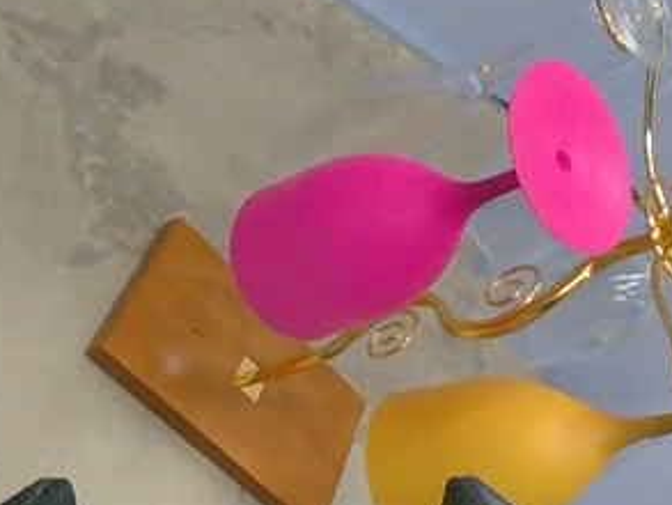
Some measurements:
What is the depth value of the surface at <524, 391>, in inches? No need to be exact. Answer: 16 in
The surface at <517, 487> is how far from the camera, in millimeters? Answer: 387 mm
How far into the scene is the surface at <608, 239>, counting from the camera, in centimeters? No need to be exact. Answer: 34 cm
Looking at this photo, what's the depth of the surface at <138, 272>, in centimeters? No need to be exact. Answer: 58 cm
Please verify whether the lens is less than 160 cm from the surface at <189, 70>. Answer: yes
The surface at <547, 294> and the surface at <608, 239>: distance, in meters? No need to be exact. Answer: 0.11 m
